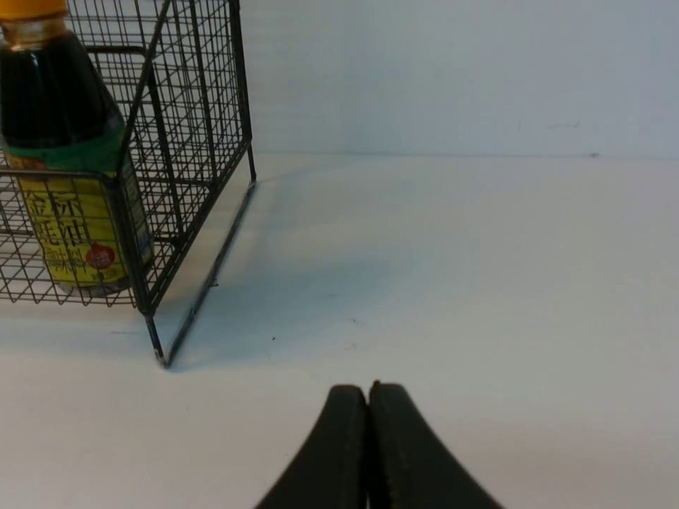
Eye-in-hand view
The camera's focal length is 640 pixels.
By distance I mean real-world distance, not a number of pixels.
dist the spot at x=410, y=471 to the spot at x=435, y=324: 31 centimetres
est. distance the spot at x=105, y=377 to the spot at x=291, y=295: 12 centimetres
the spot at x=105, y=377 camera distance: 36 centimetres
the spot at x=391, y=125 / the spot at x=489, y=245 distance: 17 centimetres
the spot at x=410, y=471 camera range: 8 centimetres
